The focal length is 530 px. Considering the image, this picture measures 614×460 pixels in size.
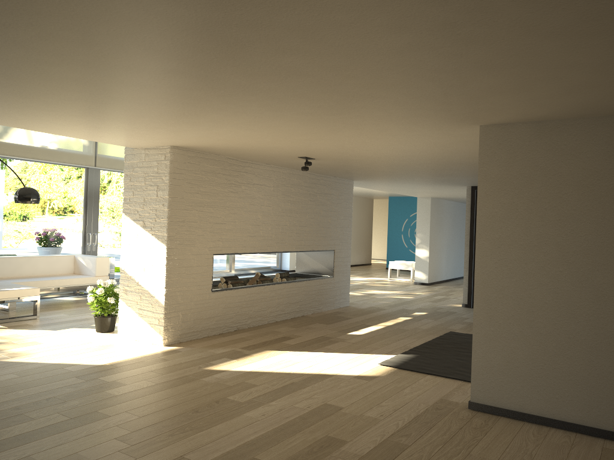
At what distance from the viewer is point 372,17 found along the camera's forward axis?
6.07 ft

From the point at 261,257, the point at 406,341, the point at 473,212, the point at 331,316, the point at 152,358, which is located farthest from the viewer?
the point at 261,257

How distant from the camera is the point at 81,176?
889 cm

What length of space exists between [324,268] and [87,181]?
4.32 metres

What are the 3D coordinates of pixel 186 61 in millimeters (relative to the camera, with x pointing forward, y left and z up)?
(2447, 556, 743)

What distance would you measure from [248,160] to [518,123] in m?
3.33

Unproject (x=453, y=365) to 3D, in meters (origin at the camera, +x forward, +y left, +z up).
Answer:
(4.78, -1.32, -1.28)

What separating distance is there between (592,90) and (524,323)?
154 cm

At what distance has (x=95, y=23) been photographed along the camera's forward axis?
2.01 m

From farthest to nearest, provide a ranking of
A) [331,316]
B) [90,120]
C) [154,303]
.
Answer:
[331,316] > [154,303] > [90,120]

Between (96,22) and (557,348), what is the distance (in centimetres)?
314

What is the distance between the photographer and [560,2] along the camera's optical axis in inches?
66.3

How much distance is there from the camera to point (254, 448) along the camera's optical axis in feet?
9.45

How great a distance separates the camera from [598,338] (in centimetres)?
323

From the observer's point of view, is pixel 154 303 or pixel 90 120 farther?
pixel 154 303

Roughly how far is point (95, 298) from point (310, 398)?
299 centimetres

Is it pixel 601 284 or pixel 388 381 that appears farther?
pixel 388 381

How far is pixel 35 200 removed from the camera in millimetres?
6294

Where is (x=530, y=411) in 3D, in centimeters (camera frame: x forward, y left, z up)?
(343, -144, -122)

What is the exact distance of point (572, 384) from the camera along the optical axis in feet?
10.8

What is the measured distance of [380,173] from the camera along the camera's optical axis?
7.13 metres

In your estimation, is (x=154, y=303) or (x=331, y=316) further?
(x=331, y=316)

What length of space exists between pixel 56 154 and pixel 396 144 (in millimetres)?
6109
